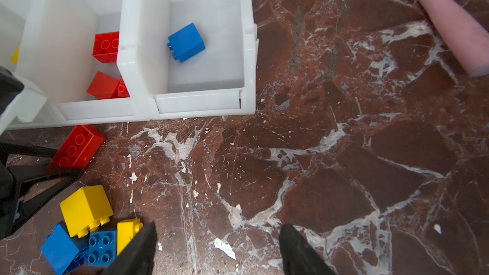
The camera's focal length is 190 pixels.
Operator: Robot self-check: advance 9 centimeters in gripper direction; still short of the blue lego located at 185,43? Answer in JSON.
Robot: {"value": true}
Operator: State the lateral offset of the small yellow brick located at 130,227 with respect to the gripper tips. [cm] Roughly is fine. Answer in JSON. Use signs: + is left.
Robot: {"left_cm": 10}
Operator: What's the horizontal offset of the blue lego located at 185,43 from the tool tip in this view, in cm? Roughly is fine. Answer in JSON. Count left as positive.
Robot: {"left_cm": 4}
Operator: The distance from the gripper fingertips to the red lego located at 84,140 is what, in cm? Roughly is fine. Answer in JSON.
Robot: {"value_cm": 22}
